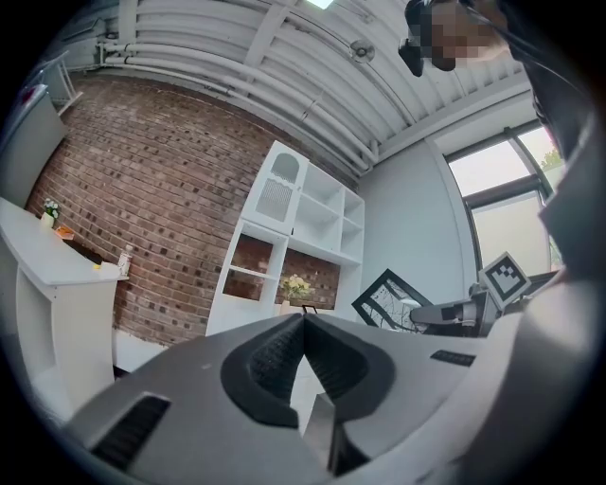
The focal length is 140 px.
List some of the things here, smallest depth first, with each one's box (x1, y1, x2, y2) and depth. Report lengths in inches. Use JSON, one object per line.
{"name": "black picture frame", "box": [352, 269, 432, 330], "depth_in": 10.2}
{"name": "white flower vase", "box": [279, 299, 291, 315], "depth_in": 33.8}
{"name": "white shelf cabinet", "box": [207, 142, 365, 334], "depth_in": 34.0}
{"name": "yellow flower bouquet", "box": [280, 274, 312, 299], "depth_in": 36.0}

